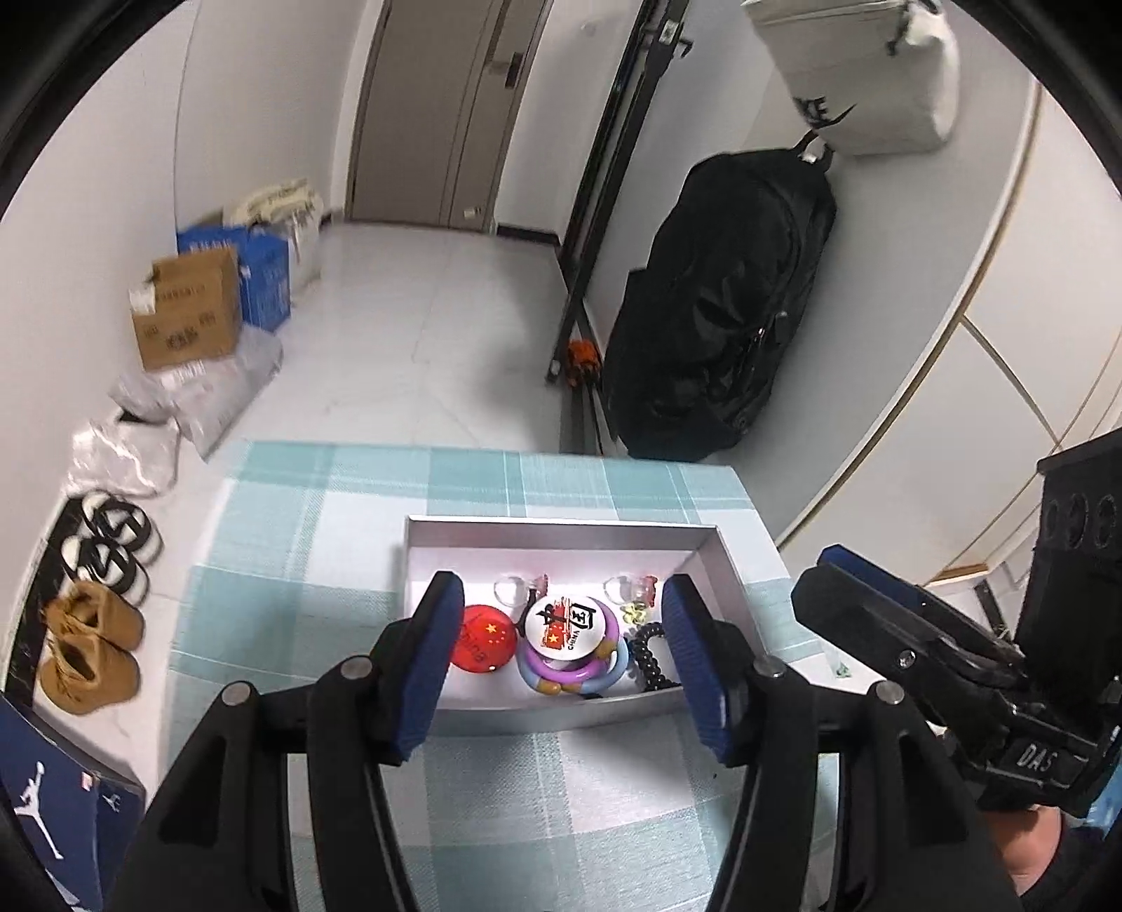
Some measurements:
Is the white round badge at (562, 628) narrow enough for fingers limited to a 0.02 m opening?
no
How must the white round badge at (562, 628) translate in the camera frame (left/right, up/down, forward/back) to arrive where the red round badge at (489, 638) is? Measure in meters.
0.041 m left / 0.009 m down / 0.009 m forward
